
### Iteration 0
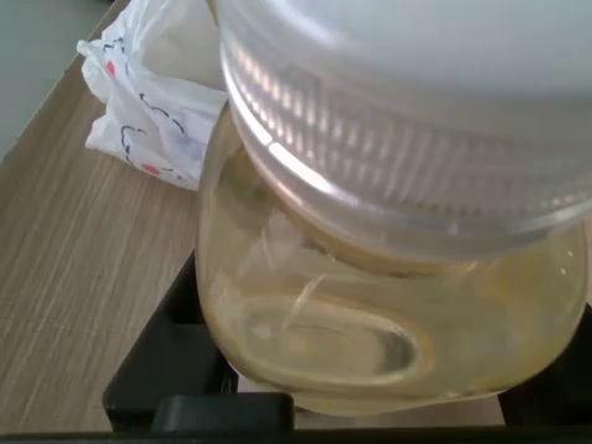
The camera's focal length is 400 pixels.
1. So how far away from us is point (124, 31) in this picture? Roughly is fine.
About 27 cm
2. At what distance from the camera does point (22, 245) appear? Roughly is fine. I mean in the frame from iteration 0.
About 23 cm

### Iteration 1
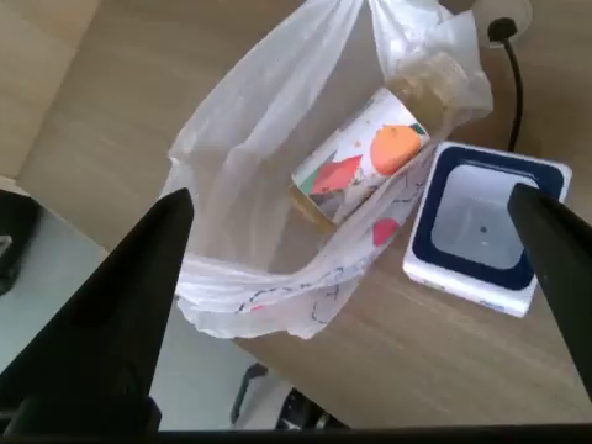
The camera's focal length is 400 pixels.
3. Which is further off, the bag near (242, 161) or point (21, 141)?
Point (21, 141)

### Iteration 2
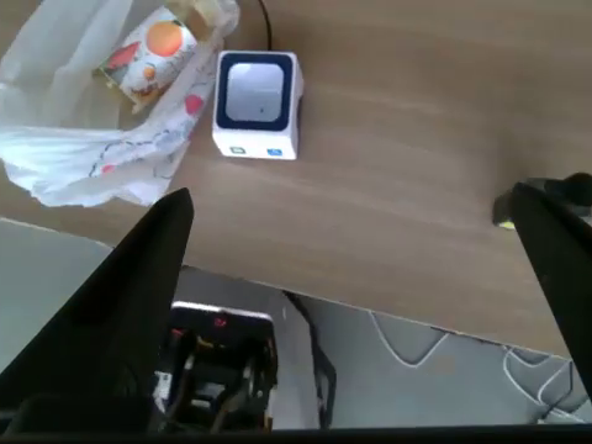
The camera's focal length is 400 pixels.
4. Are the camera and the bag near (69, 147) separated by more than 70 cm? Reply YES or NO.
NO

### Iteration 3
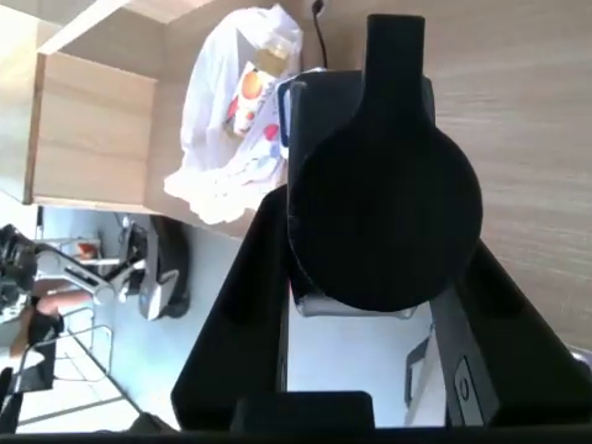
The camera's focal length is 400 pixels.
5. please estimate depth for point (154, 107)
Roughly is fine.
About 105 cm
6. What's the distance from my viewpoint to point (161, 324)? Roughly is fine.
About 262 cm
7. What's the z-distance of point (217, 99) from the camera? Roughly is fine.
About 69 cm
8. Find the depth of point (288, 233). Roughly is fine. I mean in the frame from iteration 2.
About 49 cm
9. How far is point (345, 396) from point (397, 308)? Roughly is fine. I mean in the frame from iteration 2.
About 81 cm
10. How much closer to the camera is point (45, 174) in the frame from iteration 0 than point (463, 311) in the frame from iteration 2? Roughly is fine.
19 cm
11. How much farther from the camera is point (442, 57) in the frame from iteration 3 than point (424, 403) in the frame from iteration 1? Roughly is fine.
12 cm
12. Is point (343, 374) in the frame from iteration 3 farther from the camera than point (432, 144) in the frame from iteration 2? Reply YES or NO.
YES
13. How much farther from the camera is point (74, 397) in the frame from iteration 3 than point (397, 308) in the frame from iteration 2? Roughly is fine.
255 cm
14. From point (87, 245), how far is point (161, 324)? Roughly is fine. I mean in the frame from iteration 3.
About 136 cm
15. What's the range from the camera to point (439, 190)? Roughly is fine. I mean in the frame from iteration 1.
About 29 cm
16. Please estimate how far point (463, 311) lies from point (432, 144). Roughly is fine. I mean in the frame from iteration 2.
About 20 cm
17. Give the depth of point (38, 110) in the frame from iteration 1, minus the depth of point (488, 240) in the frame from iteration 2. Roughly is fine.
17 cm
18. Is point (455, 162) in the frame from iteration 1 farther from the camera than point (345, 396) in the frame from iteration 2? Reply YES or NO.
NO
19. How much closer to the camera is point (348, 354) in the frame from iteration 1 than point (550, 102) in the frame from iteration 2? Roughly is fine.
12 cm
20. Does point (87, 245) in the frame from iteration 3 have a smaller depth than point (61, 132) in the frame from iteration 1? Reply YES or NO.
NO
